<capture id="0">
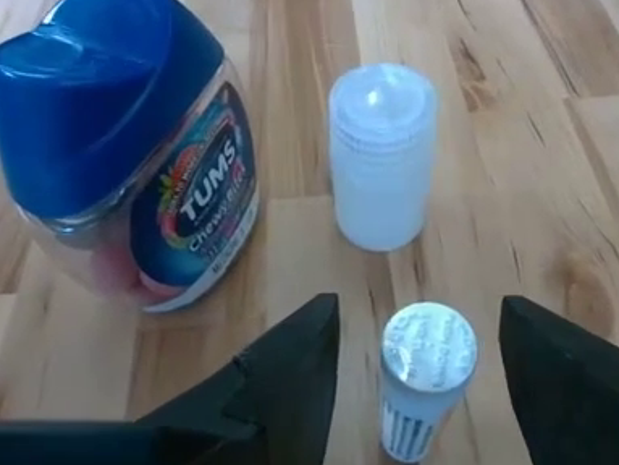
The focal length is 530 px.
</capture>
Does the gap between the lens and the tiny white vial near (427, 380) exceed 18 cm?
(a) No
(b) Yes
(a)

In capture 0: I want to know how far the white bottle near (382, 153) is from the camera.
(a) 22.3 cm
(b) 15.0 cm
(b)

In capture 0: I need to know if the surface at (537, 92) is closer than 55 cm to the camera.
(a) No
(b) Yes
(b)

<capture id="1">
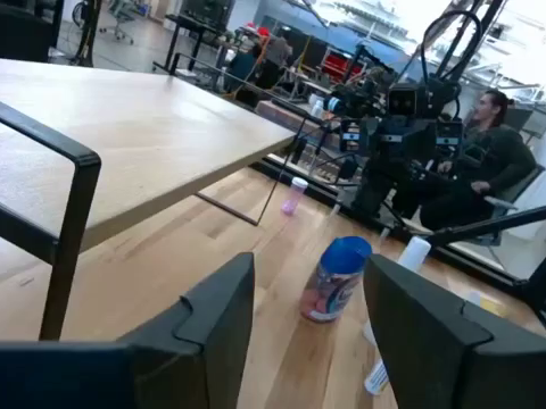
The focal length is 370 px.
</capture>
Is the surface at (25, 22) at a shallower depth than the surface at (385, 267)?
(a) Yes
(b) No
(b)

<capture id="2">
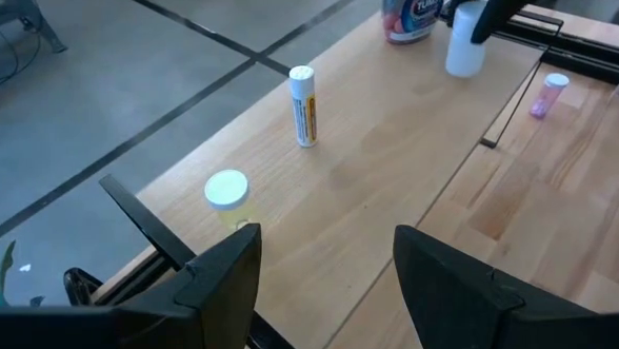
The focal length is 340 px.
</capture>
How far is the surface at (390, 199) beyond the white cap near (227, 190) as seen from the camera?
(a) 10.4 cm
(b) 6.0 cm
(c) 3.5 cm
(b)

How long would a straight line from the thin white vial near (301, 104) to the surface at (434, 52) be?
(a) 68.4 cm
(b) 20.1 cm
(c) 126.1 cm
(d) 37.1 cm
(b)

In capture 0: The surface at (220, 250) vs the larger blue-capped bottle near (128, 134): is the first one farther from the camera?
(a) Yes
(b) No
(a)

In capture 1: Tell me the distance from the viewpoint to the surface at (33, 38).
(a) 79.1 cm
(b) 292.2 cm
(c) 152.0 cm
(b)

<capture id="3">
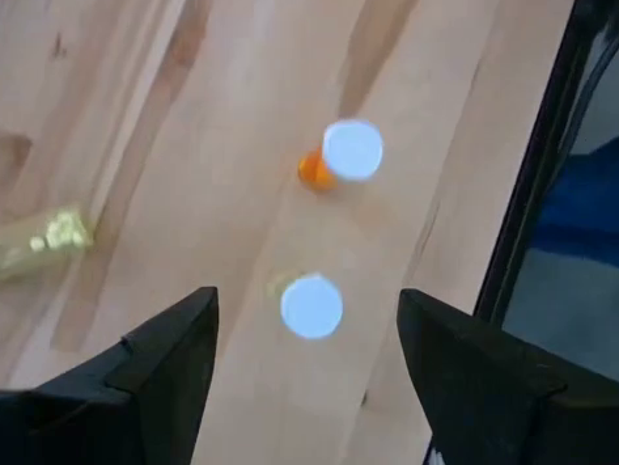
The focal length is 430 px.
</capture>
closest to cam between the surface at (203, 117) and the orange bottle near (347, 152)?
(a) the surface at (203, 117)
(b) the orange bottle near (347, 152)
(b)

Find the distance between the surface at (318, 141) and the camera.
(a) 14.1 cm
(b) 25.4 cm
(b)

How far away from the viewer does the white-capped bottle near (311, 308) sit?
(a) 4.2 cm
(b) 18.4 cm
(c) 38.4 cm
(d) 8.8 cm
(b)

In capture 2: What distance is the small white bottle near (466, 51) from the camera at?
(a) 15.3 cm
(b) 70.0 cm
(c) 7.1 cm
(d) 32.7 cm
(d)

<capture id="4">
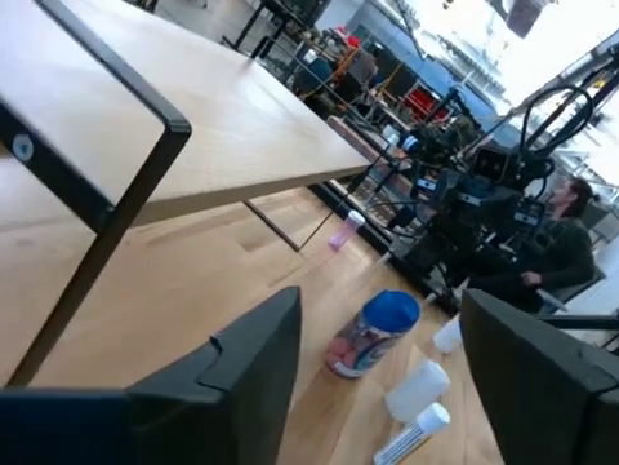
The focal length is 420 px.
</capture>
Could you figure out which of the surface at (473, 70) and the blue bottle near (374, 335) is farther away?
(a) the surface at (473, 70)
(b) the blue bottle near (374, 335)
(a)

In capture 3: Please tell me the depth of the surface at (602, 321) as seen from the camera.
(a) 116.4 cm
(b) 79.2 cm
(a)

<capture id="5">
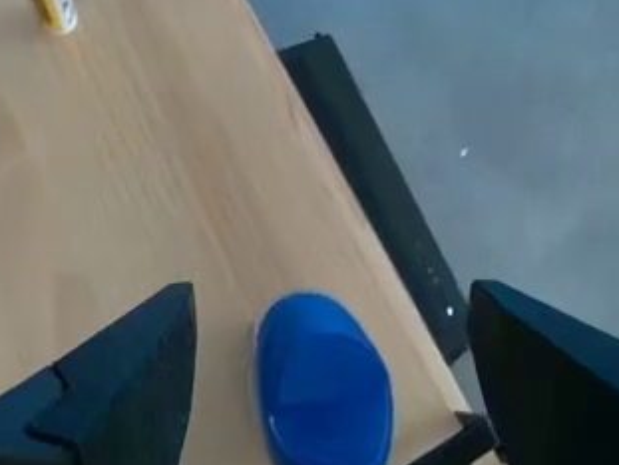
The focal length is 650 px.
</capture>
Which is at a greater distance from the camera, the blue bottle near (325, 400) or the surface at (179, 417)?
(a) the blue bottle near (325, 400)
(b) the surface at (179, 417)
(a)

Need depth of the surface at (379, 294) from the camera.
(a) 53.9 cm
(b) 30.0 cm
(b)

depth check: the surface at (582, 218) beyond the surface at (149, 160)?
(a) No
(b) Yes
(b)

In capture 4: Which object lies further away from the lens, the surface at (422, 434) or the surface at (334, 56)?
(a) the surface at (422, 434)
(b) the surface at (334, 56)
(b)

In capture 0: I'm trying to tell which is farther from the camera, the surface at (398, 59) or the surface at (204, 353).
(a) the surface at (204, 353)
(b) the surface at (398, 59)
(b)

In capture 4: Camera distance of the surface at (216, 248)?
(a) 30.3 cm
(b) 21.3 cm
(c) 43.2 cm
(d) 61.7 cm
(c)

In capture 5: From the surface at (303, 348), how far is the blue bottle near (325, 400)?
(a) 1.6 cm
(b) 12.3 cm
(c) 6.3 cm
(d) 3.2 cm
(a)

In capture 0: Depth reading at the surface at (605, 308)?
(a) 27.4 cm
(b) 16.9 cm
(b)

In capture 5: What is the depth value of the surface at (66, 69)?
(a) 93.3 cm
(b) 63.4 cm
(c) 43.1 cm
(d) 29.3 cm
(d)

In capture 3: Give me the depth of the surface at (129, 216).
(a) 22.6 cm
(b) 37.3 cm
(a)

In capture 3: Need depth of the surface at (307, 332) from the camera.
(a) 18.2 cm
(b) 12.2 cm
(a)

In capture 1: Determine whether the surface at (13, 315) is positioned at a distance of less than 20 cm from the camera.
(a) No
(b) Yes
(a)

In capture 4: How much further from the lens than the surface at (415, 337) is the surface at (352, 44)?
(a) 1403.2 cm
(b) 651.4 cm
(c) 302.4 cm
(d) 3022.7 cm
(c)

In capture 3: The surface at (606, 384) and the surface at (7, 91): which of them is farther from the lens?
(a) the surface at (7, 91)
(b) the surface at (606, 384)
(a)

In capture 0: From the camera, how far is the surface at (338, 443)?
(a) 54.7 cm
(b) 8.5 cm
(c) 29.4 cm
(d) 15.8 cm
(d)

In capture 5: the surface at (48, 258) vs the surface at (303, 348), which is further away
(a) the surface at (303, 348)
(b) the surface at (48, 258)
(b)

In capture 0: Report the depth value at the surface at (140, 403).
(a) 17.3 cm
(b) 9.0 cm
(a)

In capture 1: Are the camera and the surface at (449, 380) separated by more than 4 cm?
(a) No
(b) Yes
(b)

